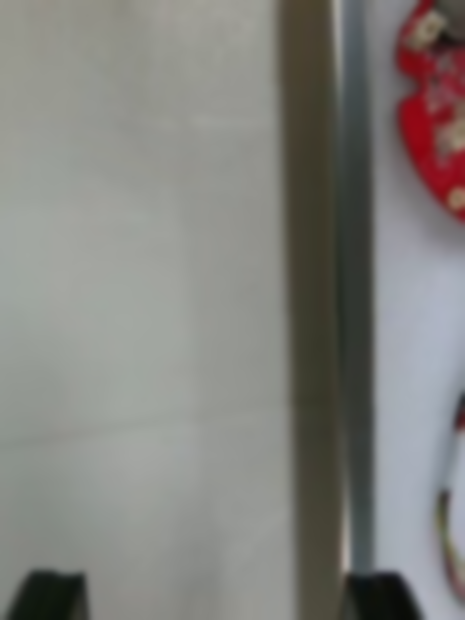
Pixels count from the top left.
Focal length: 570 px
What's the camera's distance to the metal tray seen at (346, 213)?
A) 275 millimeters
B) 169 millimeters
B)
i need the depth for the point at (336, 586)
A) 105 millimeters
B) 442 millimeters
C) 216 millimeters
C)
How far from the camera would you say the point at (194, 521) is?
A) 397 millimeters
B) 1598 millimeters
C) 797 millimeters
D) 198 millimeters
D)
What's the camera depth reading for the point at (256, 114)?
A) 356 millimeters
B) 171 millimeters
B)
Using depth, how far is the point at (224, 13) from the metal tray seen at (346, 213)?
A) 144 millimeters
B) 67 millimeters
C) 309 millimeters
B)
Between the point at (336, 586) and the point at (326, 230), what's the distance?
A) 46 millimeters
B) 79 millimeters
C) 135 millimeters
C)
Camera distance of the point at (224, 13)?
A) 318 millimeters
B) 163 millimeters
B)
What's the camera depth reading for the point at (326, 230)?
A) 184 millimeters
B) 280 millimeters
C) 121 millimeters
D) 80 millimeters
A)
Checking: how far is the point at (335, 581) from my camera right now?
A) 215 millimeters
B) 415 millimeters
A)
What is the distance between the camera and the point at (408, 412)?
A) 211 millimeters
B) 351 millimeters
A)
